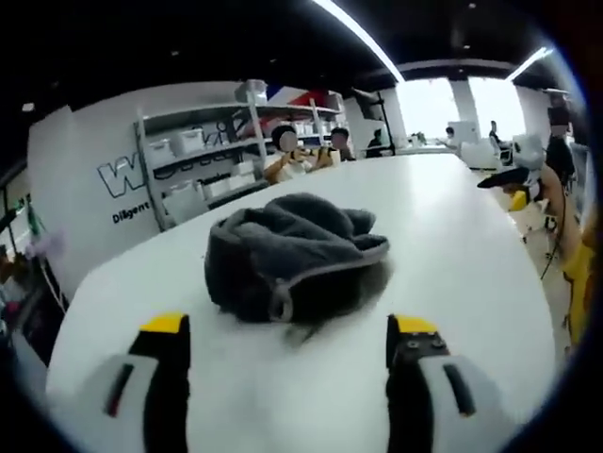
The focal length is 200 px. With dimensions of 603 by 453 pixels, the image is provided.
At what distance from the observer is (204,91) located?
2.311 metres

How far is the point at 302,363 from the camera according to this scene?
14.1cm

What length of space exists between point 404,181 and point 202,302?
2.361 feet

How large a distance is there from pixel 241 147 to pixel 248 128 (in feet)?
1.238

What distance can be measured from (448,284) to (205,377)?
27.3 cm

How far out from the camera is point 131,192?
1751mm

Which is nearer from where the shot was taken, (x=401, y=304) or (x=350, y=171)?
(x=401, y=304)

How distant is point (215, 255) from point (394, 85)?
666.4 centimetres

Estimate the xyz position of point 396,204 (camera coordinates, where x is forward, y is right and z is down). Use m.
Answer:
(0.448, 0.248, -0.056)

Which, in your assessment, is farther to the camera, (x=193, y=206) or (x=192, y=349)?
(x=193, y=206)

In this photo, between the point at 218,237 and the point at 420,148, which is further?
the point at 420,148

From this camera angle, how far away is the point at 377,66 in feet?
11.332

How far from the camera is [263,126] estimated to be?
3.252 metres

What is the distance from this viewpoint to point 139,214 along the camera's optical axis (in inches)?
73.56

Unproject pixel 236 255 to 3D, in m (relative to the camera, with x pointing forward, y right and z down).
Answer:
(0.210, -0.067, 0.031)

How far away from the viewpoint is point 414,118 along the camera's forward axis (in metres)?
4.419

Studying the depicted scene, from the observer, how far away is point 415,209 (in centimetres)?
38.4

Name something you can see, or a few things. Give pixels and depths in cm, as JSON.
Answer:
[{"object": "grey towel", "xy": [287, 255], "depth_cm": 18.3}, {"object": "white desk", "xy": [452, 245], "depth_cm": 22.8}]
